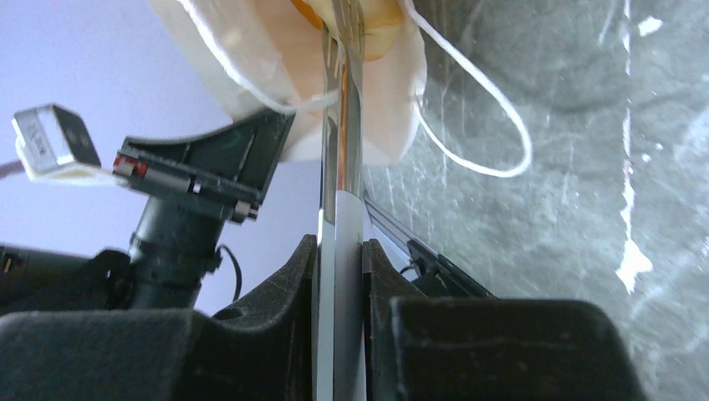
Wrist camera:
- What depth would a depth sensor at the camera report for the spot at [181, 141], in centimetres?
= 25.7
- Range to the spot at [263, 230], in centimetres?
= 67.5
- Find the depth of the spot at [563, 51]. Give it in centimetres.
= 19.1
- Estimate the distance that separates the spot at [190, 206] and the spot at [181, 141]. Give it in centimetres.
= 4.7
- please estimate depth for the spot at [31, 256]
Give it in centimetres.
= 21.2
